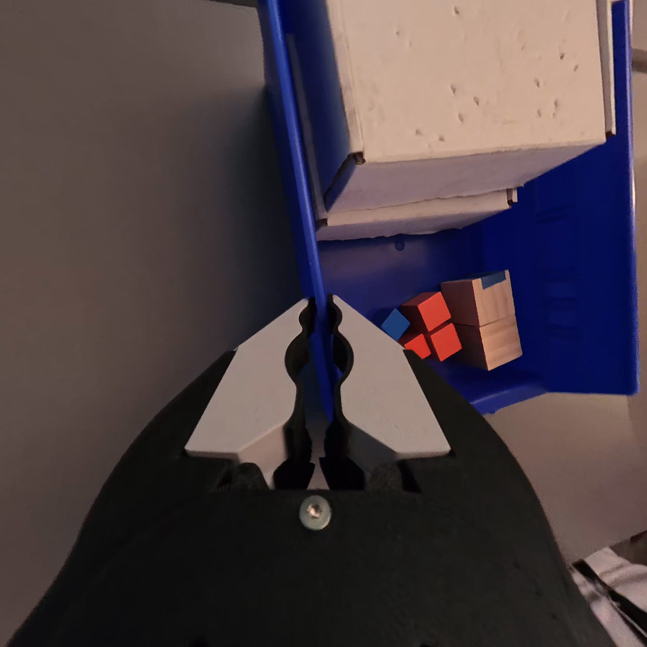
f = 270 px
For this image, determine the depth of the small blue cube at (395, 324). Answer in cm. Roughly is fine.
23 centimeters

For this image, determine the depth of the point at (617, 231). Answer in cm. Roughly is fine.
17 centimeters

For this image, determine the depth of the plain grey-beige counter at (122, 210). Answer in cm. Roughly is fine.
19 centimeters

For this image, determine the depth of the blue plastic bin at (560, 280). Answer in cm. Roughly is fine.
21 centimeters

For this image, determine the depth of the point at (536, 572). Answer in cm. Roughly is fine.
5 centimeters

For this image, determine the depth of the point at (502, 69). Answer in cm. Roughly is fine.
12 centimeters

